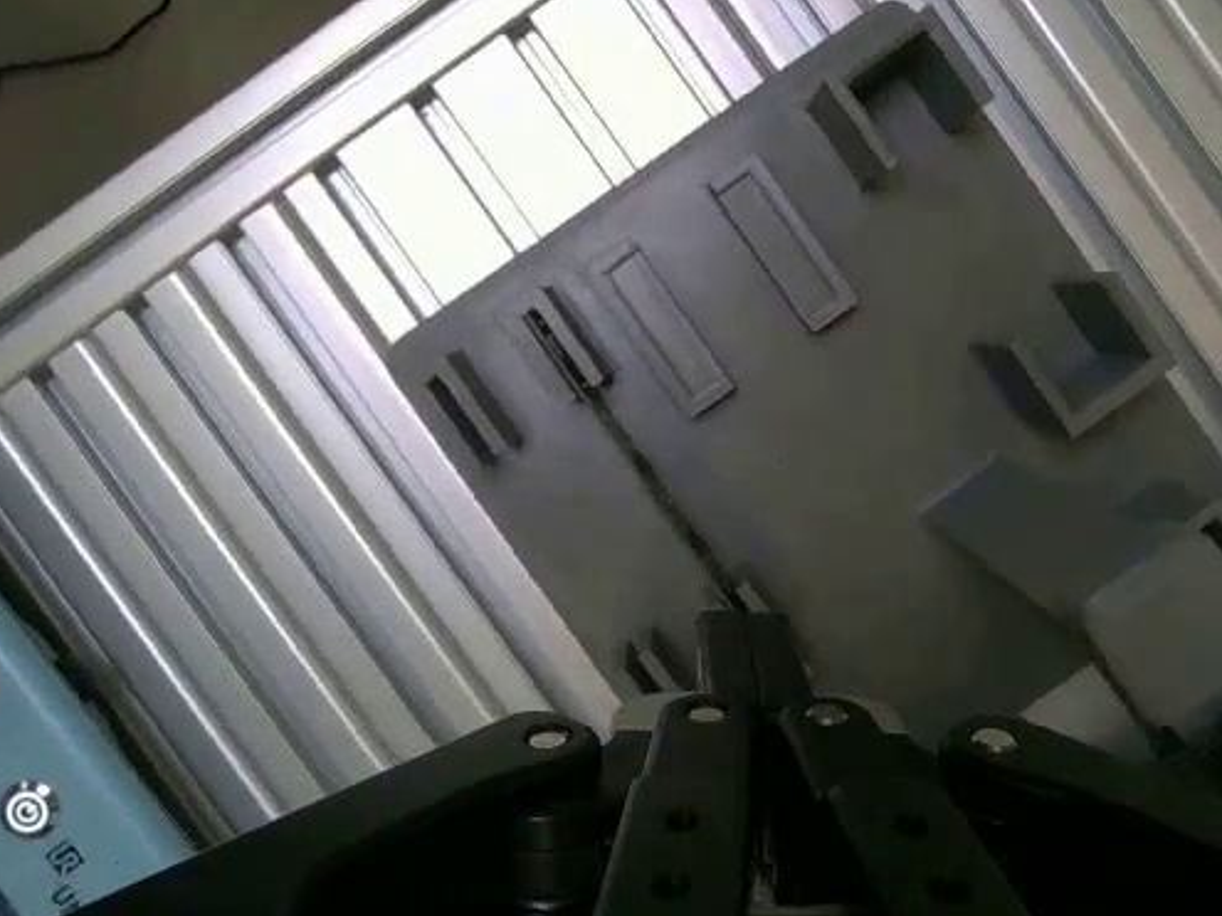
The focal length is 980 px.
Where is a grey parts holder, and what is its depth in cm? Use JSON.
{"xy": [751, 374], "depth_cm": 31.5}
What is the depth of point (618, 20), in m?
0.325
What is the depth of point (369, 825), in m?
0.084
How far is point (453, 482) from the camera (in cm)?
32.4
